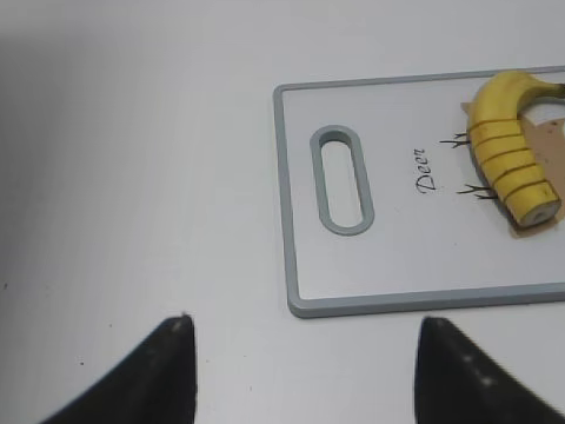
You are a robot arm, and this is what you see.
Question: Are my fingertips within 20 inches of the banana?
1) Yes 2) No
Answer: 1

